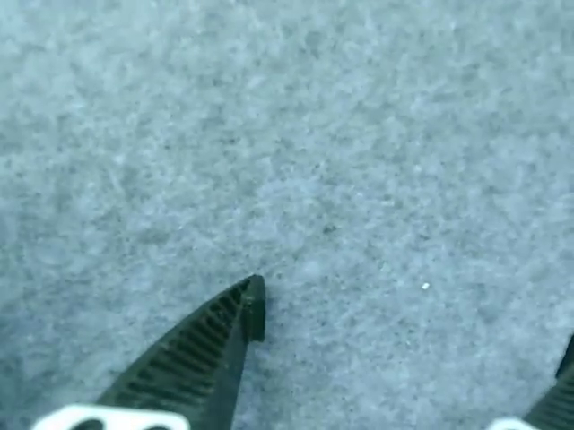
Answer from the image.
**what depth is the spot at pixel (273, 177) at
Answer in inches.**
It's roughly 4.7 inches from the lens.

**From the viewpoint of this shot, is the spot at pixel (352, 189) under 8 inches away? Return a boolean.**
true

**Please report the distance between the lens and the spot at pixel (522, 193). Answer in inches.**
Somewhere near 4.8 inches.

**Length of the straight line joining the spot at pixel (522, 193) and the spot at pixel (105, 228)? Answer in inches.**
The distance is about 4.9 inches.

**Could you estimate how far the spot at pixel (282, 245) is from the camera? Answer in inches.**
Around 4.7 inches.

**Determine whether the spot at pixel (504, 286) is located at a distance greater than 6.4 inches from the camera. Return a boolean.**
false

**I want to know how far the spot at pixel (65, 87) is from the camera. Answer in inches.**
I'd say 4.6 inches.

